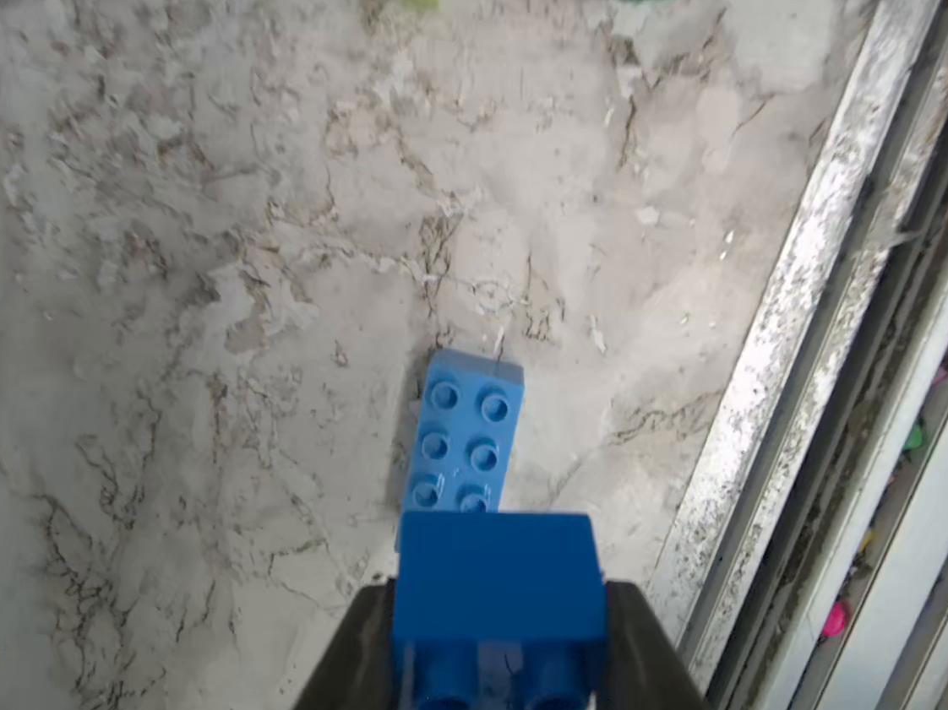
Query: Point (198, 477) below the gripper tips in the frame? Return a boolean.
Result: false
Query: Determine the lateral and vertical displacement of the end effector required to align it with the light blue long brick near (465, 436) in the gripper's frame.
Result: left by 6mm, down by 36mm
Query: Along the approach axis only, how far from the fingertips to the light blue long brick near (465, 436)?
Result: 82mm
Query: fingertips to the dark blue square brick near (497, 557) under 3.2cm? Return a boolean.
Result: true
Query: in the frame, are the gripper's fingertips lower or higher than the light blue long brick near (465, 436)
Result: lower
